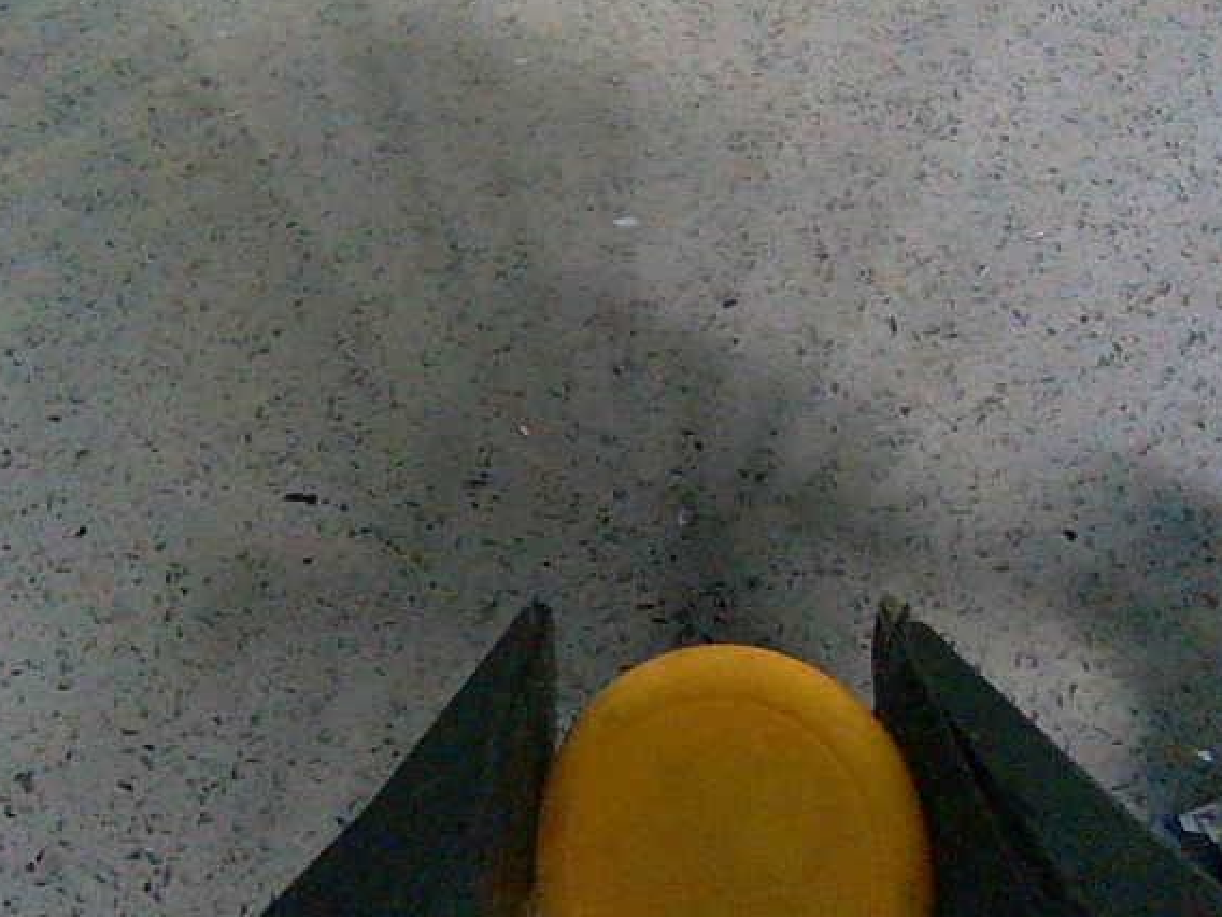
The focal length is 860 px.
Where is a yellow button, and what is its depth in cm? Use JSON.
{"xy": [732, 810], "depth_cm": 7.8}
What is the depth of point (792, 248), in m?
0.190
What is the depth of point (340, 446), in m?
0.175
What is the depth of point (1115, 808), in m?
0.068
